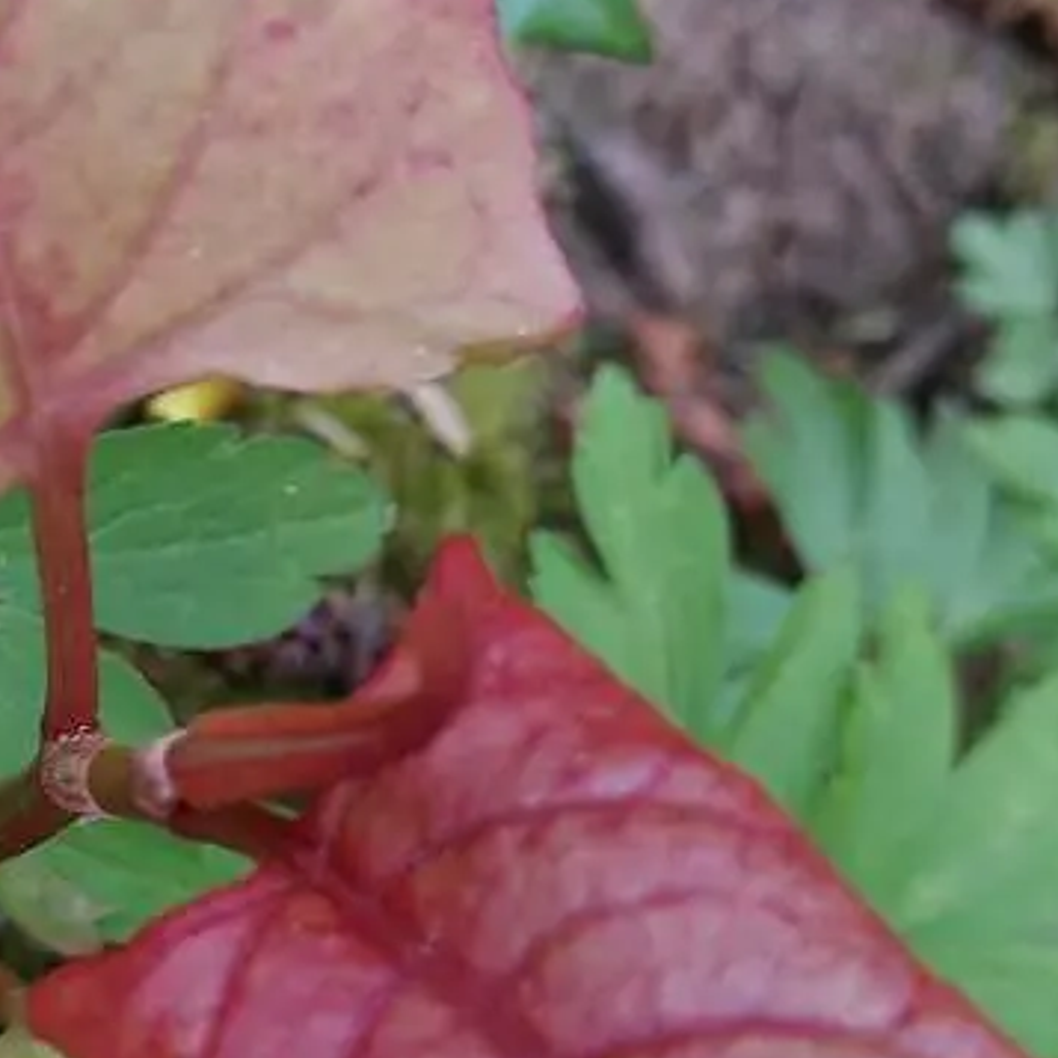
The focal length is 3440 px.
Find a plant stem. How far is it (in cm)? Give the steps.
Pixel: (66, 588)
Edges: (57, 434), (75, 730)
Apparent span = √((75 - 57)² + (730 - 434)²) = 297 px
Actual span ≈ 1.2 cm
Depth = focal length × actual span / apparent span = 3440 × 1.2 / 297 = 13.9 cm
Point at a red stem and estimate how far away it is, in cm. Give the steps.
Pixel: (265, 751)
Edges: (96, 795), (451, 706)
Apparent span = √((451 - 96)² + (795 - 706)²) = 366 px
Actual span ≈ 1.4 cm
Depth = focal length × actual span / apparent span = 3440 × 1.4 / 366 = 13.2 cm
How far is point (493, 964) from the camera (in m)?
0.12
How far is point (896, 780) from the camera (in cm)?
22.1
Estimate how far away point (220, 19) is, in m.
0.12
